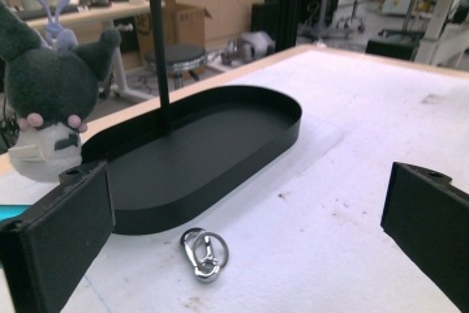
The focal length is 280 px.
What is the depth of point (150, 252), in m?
0.223
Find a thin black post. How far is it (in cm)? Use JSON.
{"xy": [159, 61], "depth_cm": 32.1}
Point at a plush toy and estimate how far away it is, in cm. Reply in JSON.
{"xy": [46, 98], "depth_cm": 23.3}
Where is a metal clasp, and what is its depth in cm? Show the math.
Pixel: (203, 252)
Edges: (189, 260), (225, 243)
Size in the image = sqrt((225 - 189)^2 + (260 - 243)^2) = 40 px
True size ≈ 3.2 cm
Depth = focal length * true size / size in the image = 280 * 3.2 / 40 = 22.4 cm
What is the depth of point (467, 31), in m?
2.021
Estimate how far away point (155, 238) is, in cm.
23.4
